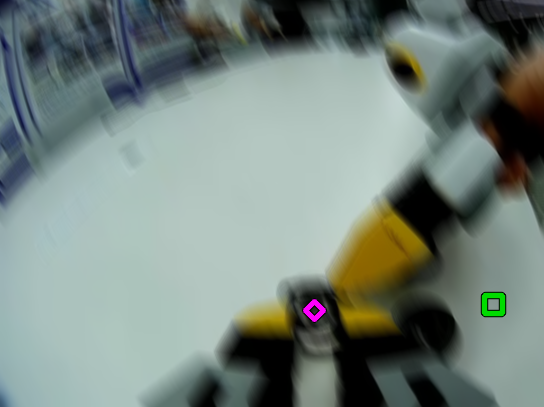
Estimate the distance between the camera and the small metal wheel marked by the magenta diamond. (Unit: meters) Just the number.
0.125
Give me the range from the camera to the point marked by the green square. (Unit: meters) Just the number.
0.102
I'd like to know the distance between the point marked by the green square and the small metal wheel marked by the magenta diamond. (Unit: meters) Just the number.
0.132
